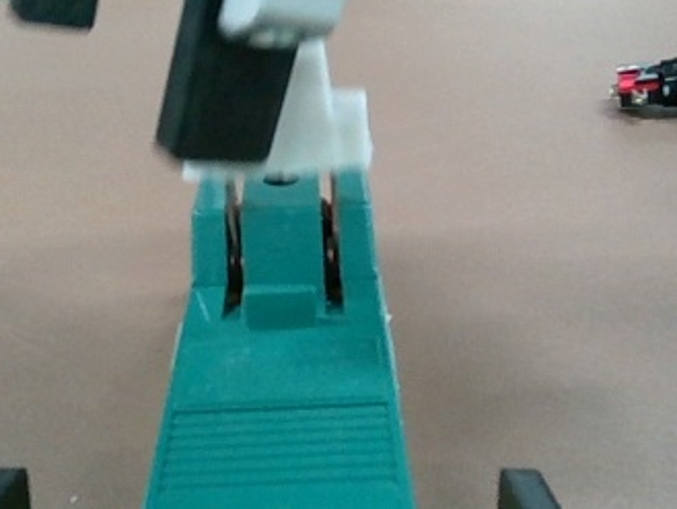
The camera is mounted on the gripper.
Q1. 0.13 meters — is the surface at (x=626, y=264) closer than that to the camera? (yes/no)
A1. no

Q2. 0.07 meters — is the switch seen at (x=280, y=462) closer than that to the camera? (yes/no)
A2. no

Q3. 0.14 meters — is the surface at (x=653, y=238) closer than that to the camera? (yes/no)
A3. no

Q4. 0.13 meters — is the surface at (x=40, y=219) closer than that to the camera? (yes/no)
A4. no

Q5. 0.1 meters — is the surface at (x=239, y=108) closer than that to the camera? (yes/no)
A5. no

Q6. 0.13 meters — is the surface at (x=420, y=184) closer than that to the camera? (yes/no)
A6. no

